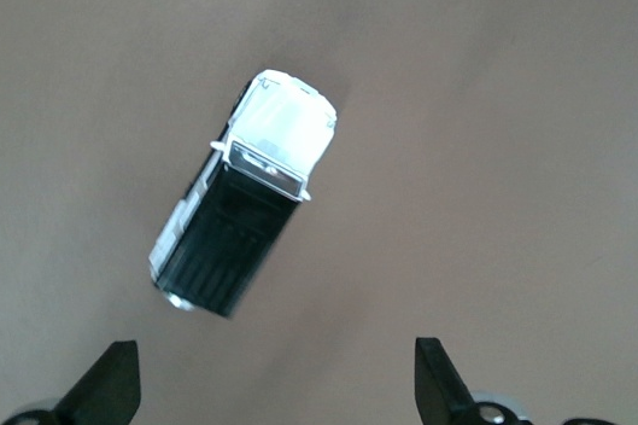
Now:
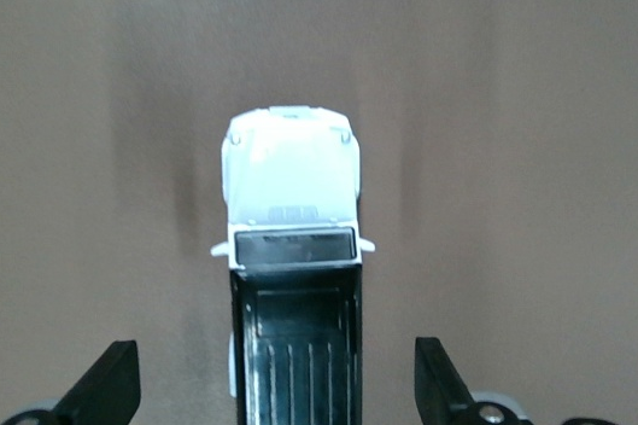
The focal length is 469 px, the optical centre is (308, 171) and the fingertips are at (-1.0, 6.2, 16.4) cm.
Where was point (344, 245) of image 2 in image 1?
[293, 186]
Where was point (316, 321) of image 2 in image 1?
[255, 220]
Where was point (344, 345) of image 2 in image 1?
[263, 245]
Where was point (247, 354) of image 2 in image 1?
[199, 216]
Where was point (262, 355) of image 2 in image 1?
[208, 222]
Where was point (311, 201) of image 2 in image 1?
[288, 149]
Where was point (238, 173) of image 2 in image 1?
[255, 105]
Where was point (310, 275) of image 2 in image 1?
[268, 191]
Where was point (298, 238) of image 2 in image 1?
[268, 166]
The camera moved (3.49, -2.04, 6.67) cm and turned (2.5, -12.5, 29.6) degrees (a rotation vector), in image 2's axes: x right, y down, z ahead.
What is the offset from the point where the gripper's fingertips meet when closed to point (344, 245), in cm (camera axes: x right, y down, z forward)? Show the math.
Match in image 1: (293, 186)
Lens distortion: small
Without the rotation = (293, 186) rotated by (-2.5, 12.5, -29.6) degrees = (407, 185)
Shift in x = 407 - 344 = 63 px
Pixels from centre = 407 - 308 = 99 px
Depth = (focal length · move right - pixels from centre · move ahead) / shift = (469 · 3.49 - 99 · 6.67) / 63 = (1636.81 - 660.33) / 63 = 976.48 / 63 = 15.5 cm
Right of the camera = (x - centre x) · depth / focal length = (344 - 308) · 15.5 / 469 = 1.2 cm
Down from the camera = (y - centre y) · depth / focal length = (245 - 171) · 15.5 / 469 = 2.4 cm
From the fingertips = (right, down, depth) - fingertips = (1.2, 2.4, 15.5) - (-1.0, 6.2, 16.4) = (2.2, -3.8, -0.9) cm
Would closing now pinch that exact spot? no
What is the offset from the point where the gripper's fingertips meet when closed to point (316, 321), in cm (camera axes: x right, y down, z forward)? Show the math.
Match in image 1: (255, 220)
Lens distortion: small
Without the rotation = (255, 220) rotated by (-2.5, 12.5, -29.6) degrees = (390, 234)
Shift in y = 234 - 321 = -87 px
Pixels from centre = 234 - 171 = 63 px
Depth = (focal length · move down - pixels from centre · move ahead) / shift = (469 · (-2.04) - 63 · 6.67) / (-87) = (-956.76 - 420.21) / (-87) = -1376.97 / (-87) = 15.8 cm
Right of the camera = (x - centre x) · depth / focal length = (316 - 308) · 15.8 / 469 = 0.3 cm
Down from the camera = (y - centre y) · depth / focal length = (321 - 171) · 15.8 / 469 = 5.1 cm
From the fingertips = (right, down, depth) - fingertips = (0.3, 5.1, 15.8) - (-1.0, 6.2, 16.4) = (1.3, -1.1, -0.6) cm
Would closing now pinch that exact spot? maybe
